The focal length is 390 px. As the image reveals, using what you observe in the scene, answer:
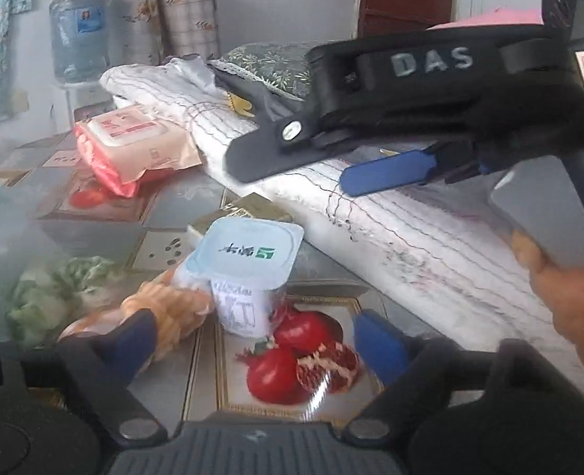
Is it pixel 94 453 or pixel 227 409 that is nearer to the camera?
pixel 94 453

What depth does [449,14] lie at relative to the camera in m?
2.167

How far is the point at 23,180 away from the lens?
0.415 metres

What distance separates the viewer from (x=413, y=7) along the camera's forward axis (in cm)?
232.2

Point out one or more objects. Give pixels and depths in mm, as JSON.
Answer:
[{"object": "folded white blanket", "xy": [382, 212], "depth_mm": 315}]

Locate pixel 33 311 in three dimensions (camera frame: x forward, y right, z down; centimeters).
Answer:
(19.6, -15.4, 4.6)

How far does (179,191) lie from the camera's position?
1.314 ft

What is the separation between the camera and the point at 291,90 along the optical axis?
60.5 cm

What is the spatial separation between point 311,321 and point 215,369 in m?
0.068

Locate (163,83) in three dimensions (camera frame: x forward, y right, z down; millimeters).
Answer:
(541, -193, -235)

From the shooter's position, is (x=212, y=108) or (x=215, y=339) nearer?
(x=215, y=339)

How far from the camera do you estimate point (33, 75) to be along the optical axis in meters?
1.433

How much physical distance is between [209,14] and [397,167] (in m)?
1.900

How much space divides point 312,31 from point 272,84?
2.135 m

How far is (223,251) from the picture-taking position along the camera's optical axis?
231 millimetres

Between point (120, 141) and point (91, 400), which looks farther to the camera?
point (120, 141)

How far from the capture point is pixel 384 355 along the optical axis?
0.362ft

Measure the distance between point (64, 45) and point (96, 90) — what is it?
0.266 m
